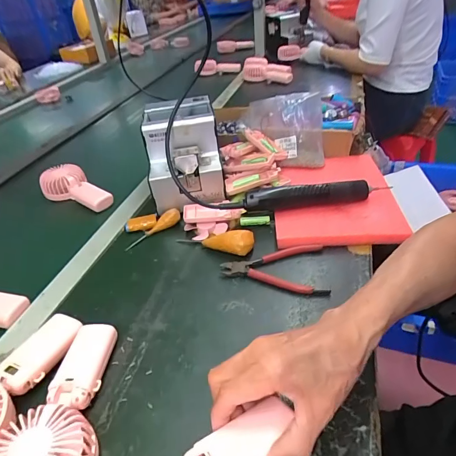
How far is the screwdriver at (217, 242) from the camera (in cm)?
54.9
